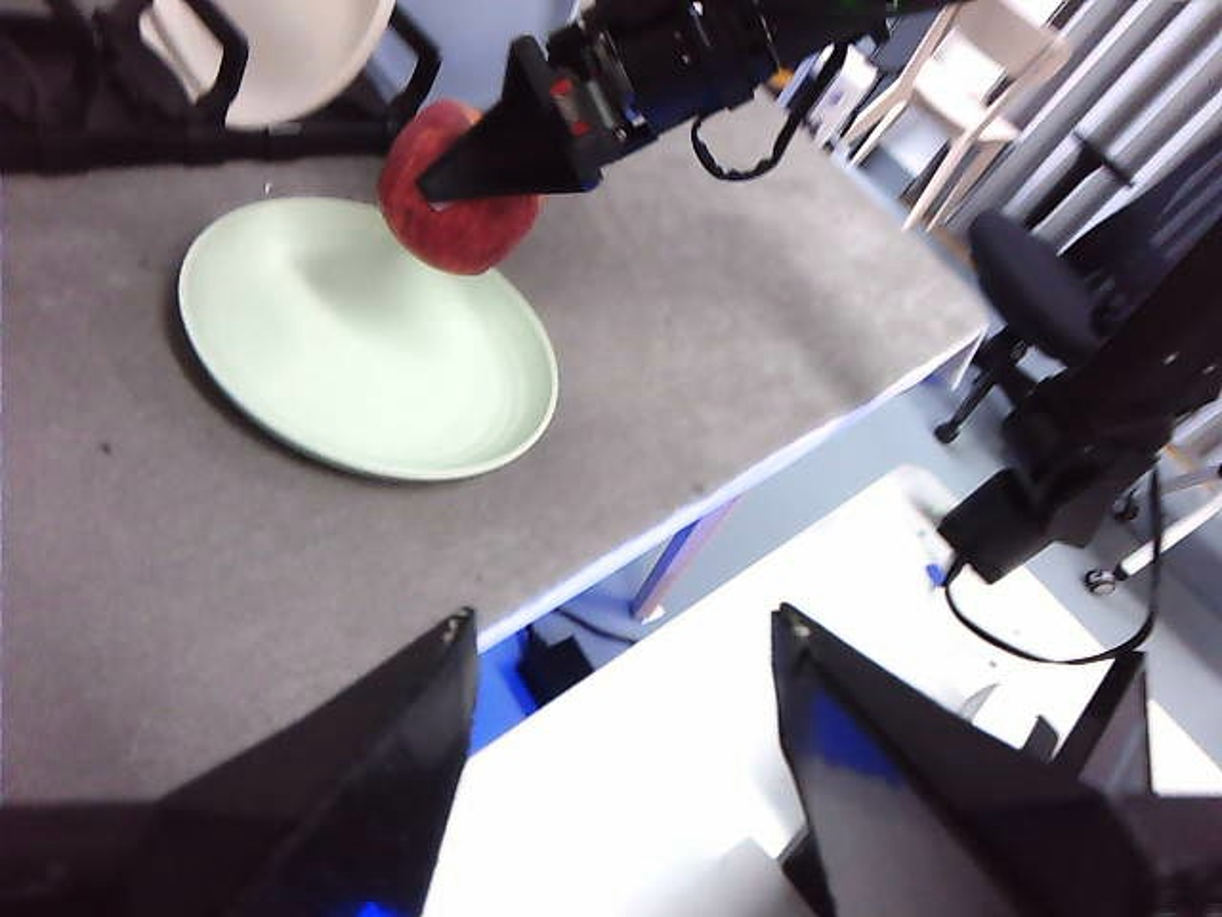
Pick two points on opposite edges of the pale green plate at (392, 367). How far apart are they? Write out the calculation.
True span ≈ 19.4 cm
Opposite edges: (190, 252), (538, 435)
Span in the image = √((538 - 190)² + (435 - 252)²) = 393 px
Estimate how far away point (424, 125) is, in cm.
41.7
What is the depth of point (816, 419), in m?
0.67
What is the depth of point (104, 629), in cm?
32.5
